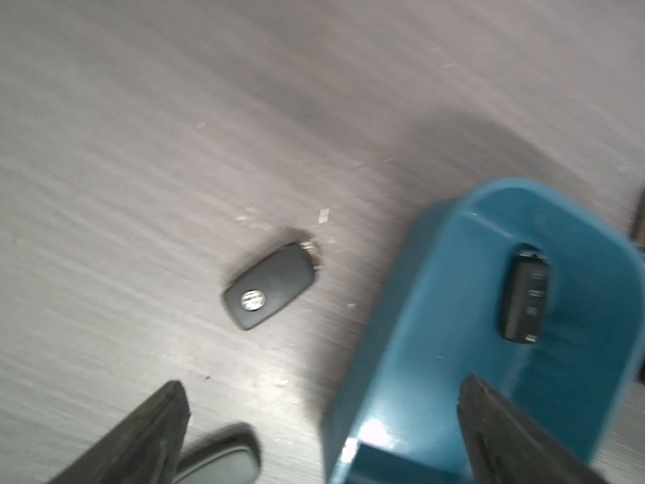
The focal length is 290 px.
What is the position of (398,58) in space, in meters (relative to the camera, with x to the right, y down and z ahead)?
(0.055, -0.126, 0.211)

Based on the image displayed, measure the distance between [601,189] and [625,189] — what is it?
0.026 metres

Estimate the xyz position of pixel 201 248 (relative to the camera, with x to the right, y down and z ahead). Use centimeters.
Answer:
(-8.3, 0.4, 19.9)

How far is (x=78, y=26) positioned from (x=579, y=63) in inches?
14.53

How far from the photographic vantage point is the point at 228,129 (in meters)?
0.195

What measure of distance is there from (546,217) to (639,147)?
16.0 centimetres

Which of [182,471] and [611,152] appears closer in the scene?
[182,471]

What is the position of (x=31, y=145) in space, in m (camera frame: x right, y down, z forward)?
(-0.179, -0.056, 0.175)

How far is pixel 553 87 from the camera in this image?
0.779ft

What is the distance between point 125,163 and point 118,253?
55 mm

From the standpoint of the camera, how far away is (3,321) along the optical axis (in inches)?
7.16

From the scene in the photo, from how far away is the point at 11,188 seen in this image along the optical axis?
0.176 metres

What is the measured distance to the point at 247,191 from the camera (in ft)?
0.659

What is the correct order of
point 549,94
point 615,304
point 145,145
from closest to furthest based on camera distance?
point 145,145, point 615,304, point 549,94

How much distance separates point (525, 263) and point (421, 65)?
161mm

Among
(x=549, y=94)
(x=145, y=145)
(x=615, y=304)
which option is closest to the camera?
(x=145, y=145)

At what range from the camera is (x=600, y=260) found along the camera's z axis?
7.93 inches

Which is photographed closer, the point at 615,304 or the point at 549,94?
the point at 615,304

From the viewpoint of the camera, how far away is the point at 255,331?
21.2 cm

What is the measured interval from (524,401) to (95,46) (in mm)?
387

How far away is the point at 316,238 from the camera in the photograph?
0.213 m

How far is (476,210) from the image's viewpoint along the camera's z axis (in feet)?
0.729

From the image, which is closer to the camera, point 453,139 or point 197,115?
point 197,115
